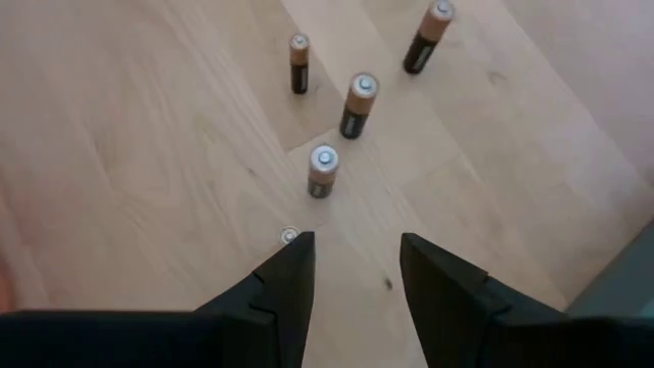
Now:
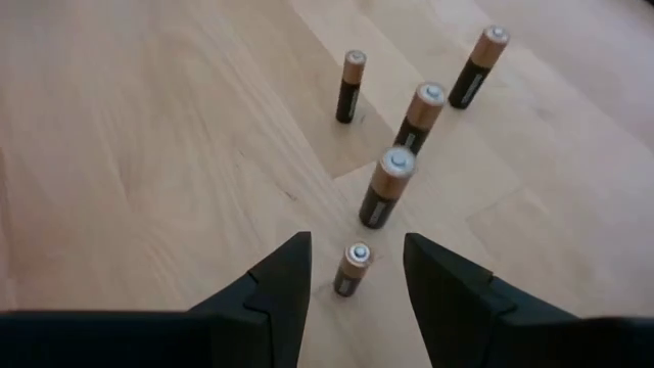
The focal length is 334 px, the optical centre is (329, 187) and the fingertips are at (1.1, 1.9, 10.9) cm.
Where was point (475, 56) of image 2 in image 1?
[423, 30]
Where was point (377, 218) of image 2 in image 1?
[319, 193]
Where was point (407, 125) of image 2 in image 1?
[347, 111]
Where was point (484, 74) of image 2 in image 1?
[433, 45]
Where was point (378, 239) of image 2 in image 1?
[323, 207]
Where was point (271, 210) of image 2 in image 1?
[233, 185]
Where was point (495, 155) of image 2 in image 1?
[438, 123]
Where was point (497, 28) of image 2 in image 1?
[443, 2]
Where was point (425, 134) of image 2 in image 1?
[365, 117]
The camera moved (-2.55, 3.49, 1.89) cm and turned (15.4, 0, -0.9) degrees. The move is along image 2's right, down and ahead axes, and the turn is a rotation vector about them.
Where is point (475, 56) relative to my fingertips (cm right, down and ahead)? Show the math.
Match in image 1: (423, 30)
Lens distortion: small
Corrected for the turn = (423, 30) rotated by (-15.4, 0, 0.9) degrees = (417, 131)
Disparity in y = 131 - 56 = 75 px
Pixels from centre = 131 - 187 = -56 px
Depth = (focal length · move down - pixels from centre · move ahead) / disparity = (334 · 3.49 - (-56) · 1.89) / 75 = (1165.66 - (-105.84)) / 75 = 1271.5 / 75 = 17.0 cm
Right of the camera = (x - centre x) · depth / focal length = (475 - 329) · 17.0 / 334 = 7.4 cm
Down from the camera = (y - centre y) · depth / focal length = (56 - 187) · 17.0 / 334 = -6.7 cm
From the fingertips = (right, down, depth) - fingertips = (7.4, -6.7, 17.0) - (1.1, 1.9, 10.9) = (6.3, -8.6, 6.1) cm
If I closed now, would that point be between the fingertips? no
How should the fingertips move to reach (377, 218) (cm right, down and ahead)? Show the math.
Match in image 1: (319, 193)
Lens distortion: small
Corrected for the turn = (319, 193) rotated by (-15.4, 0, 0.9) degrees = (318, 285)
Disparity in y = 285 - 218 = 67 px
Pixels from centre = 285 - 187 = 98 px
Depth = (focal length · move down - pixels from centre · move ahead) / disparity = (334 · 3.49 - 98 · 1.89) / 67 = (1165.66 - 185.22) / 67 = 980.44 / 67 = 14.6 cm
Right of the camera = (x - centre x) · depth / focal length = (377 - 329) · 14.6 / 334 = 2.1 cm
Down from the camera = (y - centre y) · depth / focal length = (218 - 187) · 14.6 / 334 = 1.4 cm
From the fingertips = (right, down, depth) - fingertips = (2.1, 1.4, 14.6) - (1.1, 1.9, 10.9) = (1.0, -0.5, 3.7) cm
If I closed now, would that point be between the fingertips? no
